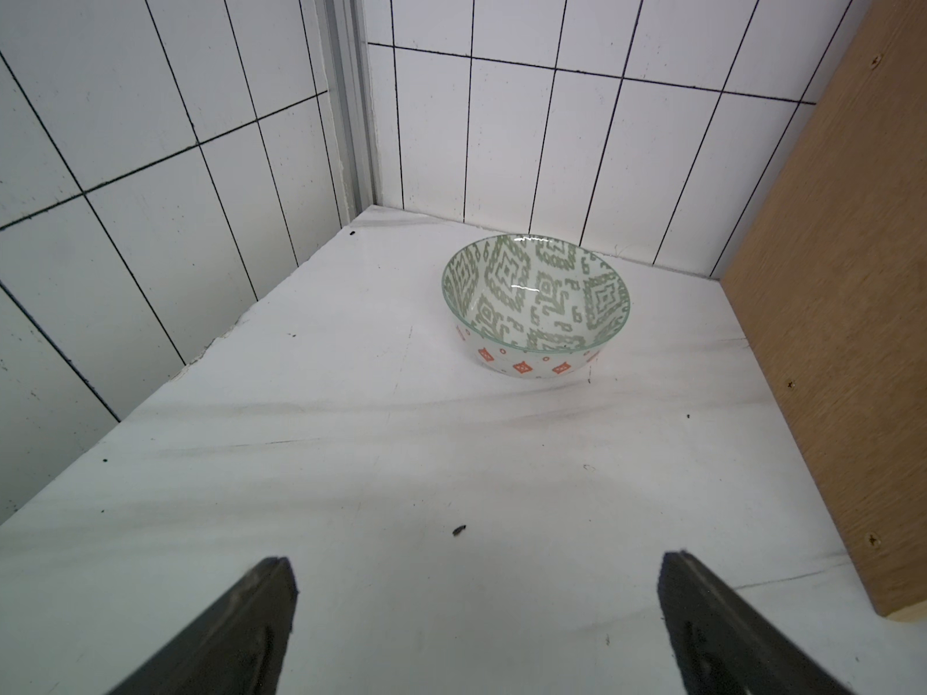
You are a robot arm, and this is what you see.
Q1. How far left/right must the TCP travel to sit in line with the patterned bowl @ <538, 301>? Tell me briefly.
A1. Probably 5.4 cm to the right.

Q2. How far should I advance the hand so its fingertips are level with the patterned bowl @ <538, 301>? Tell me briefly.
A2. About 21.1 cm along the axis.

